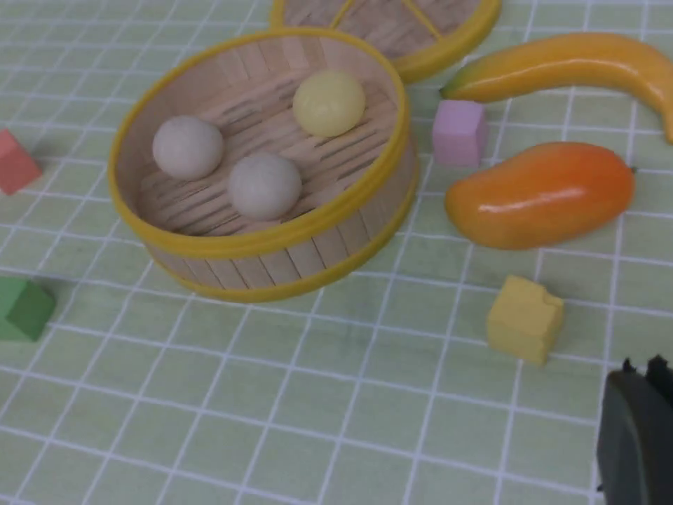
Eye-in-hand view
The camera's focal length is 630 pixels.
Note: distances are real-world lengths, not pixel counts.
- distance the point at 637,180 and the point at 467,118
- Roughly 0.131 m.
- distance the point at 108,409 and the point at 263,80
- Roughly 0.297 m.
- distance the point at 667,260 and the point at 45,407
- Roughly 0.433 m.
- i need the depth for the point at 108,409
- It's roughly 0.447 m from the lens.
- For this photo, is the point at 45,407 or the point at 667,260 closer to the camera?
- the point at 667,260
